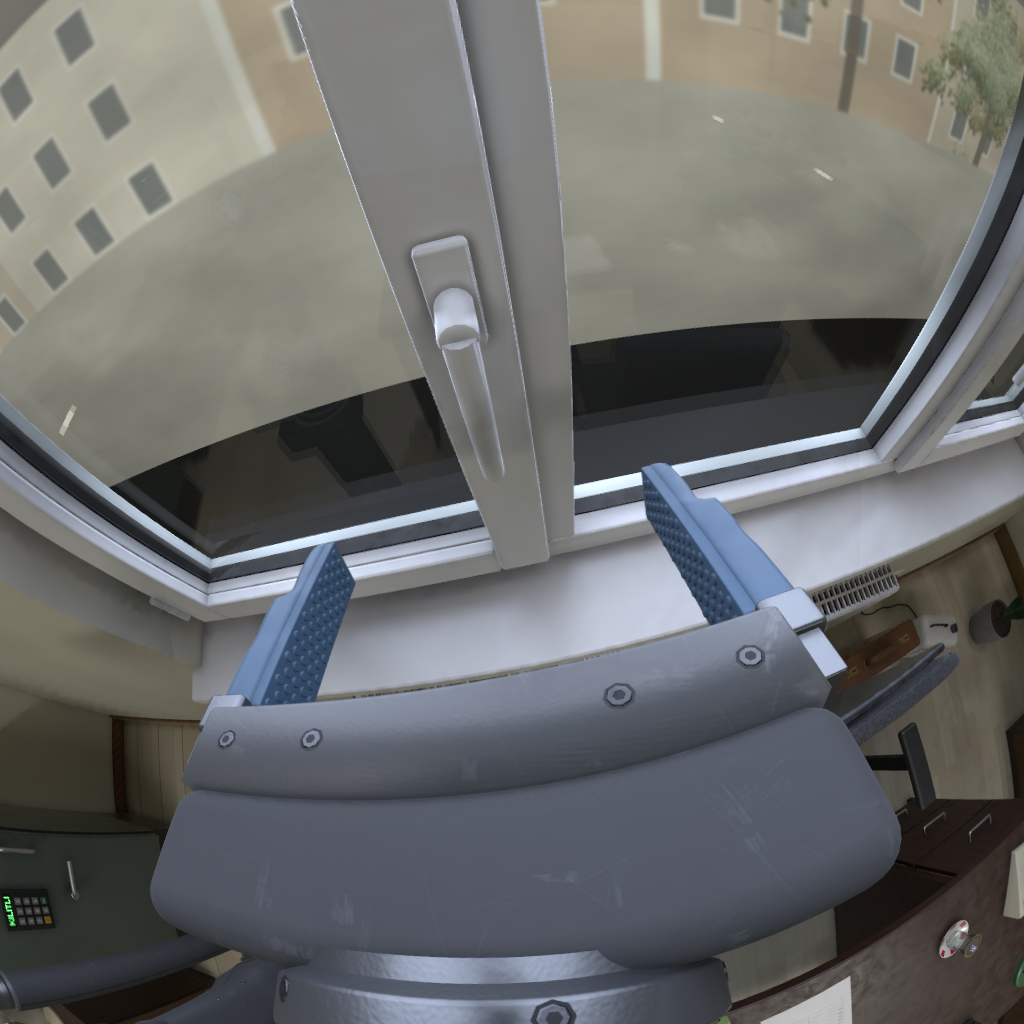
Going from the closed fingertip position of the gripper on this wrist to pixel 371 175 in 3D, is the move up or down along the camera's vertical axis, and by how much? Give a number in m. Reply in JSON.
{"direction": "up", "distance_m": 0.156}

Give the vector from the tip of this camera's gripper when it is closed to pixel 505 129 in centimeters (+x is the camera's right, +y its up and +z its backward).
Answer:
(0.5, 18.9, -0.3)

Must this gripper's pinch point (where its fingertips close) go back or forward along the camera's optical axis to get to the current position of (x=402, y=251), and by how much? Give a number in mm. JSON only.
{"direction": "forward", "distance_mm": 36}

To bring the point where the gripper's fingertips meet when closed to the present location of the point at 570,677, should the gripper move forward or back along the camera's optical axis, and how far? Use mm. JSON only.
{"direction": "back", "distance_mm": 90}

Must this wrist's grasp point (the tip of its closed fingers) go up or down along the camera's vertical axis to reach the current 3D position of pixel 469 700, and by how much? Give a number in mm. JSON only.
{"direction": "down", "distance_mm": 23}

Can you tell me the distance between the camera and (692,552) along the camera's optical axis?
0.349ft

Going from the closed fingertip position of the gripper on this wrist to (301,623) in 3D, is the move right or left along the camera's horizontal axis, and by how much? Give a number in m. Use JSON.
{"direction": "left", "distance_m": 0.054}

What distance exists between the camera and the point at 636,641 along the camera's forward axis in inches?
21.22

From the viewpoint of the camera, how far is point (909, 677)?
1.563ft

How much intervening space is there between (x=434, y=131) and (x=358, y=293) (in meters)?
2.04

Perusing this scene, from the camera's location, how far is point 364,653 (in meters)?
0.57

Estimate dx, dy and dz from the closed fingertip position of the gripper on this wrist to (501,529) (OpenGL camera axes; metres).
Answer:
(-0.003, -0.012, -0.311)

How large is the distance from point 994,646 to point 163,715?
3.73 m

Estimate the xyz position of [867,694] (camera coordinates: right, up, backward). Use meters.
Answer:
(0.581, -0.298, -0.519)

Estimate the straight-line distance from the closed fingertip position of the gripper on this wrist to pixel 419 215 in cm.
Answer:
15.2

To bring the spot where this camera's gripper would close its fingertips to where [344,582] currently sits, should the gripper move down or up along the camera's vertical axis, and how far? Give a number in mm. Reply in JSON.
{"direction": "down", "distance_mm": 19}

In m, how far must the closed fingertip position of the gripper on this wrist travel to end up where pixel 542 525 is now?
0.32

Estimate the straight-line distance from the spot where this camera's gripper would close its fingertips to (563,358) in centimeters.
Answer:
19.3

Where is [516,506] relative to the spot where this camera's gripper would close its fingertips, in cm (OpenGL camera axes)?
(1.3, 1.1, -27.5)

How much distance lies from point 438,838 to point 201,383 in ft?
9.07
